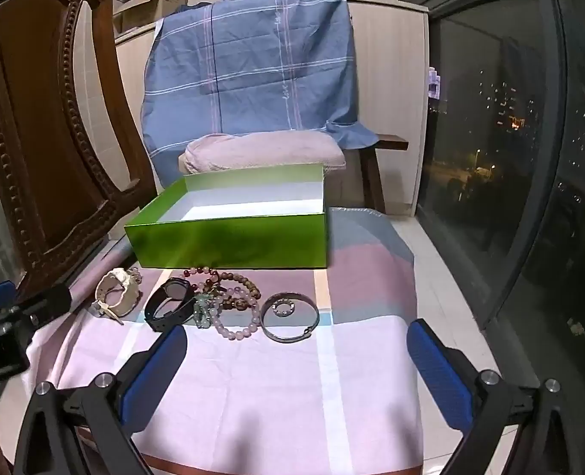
### Please estimate how far the spot at (174, 427) lies from the open green box near (230, 244). Reply in plain English.
Approximately 212 mm.

### what's the real distance the blue checked sheet near (251, 64) to the spot at (474, 57)
Reply in plain English.
approx 898 mm

### Give the depth of the blue checked sheet near (251, 64) relative to the camera. Reply in plain English.
It's about 937 mm away.

### Looking at this photo, would you say the spot at (464, 145) is nearer to the camera than the spot at (137, 326)? (yes/no)
no

### please estimate depth for the spot at (349, 387)
Reply in plain English.
It's roughly 181 mm from the lens.

